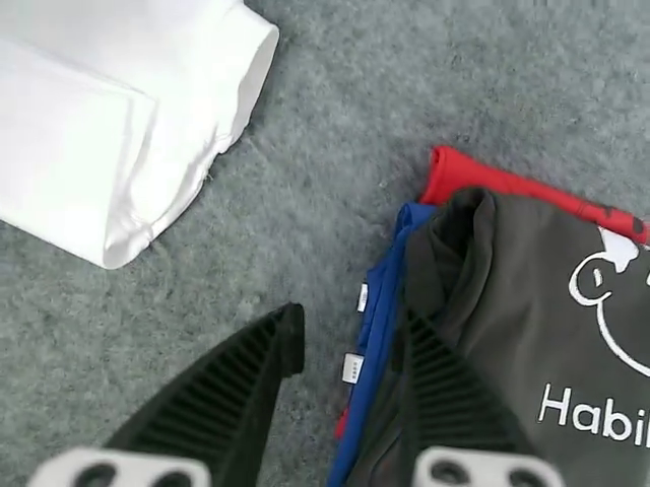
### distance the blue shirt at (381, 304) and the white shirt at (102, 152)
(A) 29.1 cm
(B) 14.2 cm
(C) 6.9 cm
B

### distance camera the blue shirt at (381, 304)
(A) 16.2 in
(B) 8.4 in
B

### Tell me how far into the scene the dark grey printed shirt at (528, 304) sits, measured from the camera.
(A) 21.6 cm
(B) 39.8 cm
A

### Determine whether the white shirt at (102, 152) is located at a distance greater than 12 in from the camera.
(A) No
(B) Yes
A

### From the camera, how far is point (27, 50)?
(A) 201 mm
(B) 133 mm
A

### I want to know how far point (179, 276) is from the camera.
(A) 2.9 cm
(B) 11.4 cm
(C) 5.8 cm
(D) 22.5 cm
D

